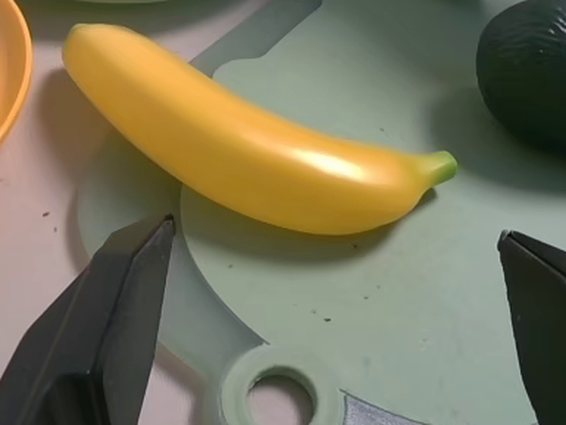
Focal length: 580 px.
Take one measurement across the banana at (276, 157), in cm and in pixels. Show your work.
Real span ≈ 12.7 cm
Edges: (73, 79), (411, 209)
Span in pixels = sqrt((411 - 73)^2 + (209 - 79)^2) = 362 px
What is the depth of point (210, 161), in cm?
18.4
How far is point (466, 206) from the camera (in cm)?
21.9
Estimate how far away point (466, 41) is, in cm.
29.5
